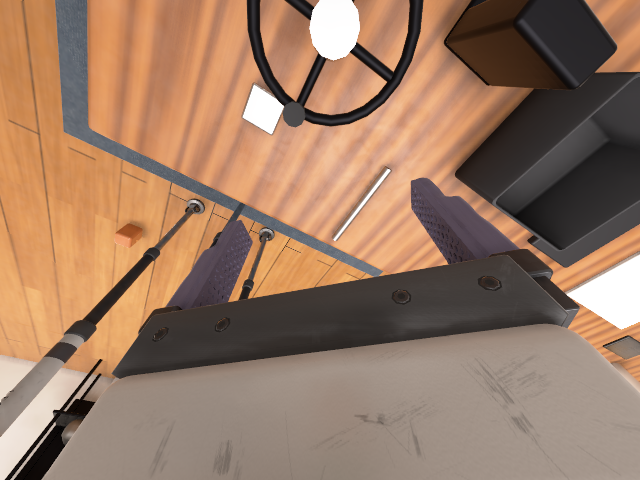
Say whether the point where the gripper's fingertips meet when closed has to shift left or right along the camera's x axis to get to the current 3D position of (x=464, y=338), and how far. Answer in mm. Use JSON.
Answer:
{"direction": "right", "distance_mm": 26}

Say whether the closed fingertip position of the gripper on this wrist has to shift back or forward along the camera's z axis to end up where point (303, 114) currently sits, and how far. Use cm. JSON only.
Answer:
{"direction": "forward", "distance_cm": 6.8}

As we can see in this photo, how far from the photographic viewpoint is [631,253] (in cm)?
52.8

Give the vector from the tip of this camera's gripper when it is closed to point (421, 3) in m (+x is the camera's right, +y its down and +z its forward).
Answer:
(0.085, -0.189, 0.047)

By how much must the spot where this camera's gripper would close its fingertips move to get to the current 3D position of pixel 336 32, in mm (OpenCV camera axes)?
(11, -165, 49)

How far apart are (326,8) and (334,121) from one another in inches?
3.48

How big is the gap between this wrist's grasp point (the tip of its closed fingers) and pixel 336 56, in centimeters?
16.3

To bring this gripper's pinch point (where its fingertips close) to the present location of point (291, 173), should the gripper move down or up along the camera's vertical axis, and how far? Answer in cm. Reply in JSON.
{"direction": "up", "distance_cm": 10.7}

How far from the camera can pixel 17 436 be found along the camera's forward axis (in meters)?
2.06

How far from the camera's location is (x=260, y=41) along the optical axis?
0.707ft

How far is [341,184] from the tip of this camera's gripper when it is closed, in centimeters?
30.1

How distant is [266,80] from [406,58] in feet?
0.46

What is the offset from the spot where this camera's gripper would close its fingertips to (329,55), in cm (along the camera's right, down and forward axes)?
(0.6, -15.2, 5.8)

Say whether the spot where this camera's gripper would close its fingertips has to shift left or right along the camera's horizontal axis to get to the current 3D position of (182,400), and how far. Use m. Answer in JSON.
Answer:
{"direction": "left", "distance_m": 0.033}

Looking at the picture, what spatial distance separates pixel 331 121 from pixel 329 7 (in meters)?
0.09

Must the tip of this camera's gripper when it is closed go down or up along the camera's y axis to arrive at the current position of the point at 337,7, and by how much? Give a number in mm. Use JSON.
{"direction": "up", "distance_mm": 178}

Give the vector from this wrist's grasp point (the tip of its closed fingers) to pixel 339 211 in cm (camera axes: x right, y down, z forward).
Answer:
(3.7, -4.2, 31.9)

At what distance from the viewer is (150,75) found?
34.0 cm

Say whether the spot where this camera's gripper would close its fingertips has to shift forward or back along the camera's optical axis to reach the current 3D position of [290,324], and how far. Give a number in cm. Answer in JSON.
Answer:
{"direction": "back", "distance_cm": 9.2}

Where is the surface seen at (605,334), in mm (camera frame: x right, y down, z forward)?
(898, 297, 717)
